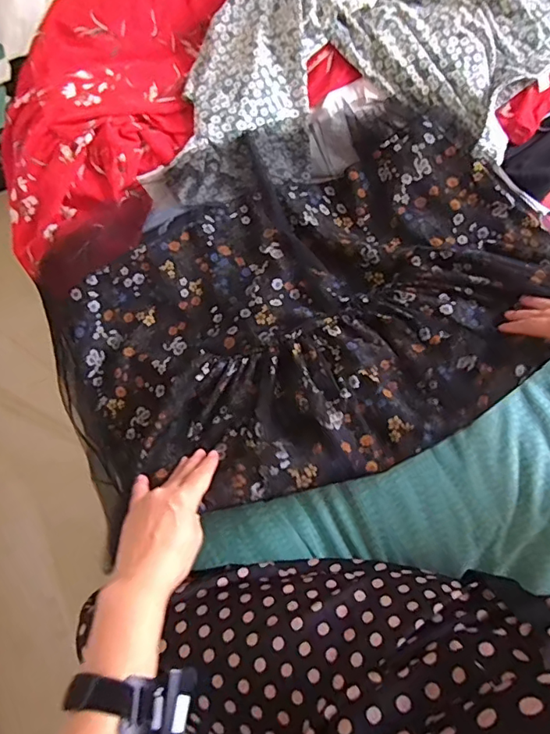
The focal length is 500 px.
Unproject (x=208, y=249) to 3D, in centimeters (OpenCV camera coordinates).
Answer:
(-8.6, -15.5, 65.3)

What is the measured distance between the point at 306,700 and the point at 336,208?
1.864ft

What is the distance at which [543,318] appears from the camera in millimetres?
531

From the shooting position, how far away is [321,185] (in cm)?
68.4

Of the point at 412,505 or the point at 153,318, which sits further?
the point at 153,318

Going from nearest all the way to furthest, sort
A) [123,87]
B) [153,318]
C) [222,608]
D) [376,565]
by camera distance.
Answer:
[222,608] → [376,565] → [153,318] → [123,87]

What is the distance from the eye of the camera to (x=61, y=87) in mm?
712

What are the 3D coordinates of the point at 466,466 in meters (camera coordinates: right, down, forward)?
(0.213, 0.110, 0.553)

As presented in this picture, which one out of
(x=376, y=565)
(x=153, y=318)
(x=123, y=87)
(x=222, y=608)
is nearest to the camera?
(x=222, y=608)

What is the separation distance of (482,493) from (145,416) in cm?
40.7

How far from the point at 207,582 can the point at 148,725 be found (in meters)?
0.191

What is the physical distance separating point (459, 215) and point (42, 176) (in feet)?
1.863

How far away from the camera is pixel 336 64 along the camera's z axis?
0.695 metres

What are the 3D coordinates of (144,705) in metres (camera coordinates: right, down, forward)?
(-0.091, 0.236, 0.354)

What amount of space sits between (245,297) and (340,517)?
296 millimetres

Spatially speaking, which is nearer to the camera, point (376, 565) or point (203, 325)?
point (376, 565)

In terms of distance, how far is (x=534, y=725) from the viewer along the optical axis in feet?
0.777

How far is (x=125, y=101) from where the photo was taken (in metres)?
0.693

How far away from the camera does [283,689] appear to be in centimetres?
44.9

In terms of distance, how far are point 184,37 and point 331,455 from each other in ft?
2.238

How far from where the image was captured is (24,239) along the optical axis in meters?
0.697

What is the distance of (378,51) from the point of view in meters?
0.680

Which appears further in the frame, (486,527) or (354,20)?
(354,20)
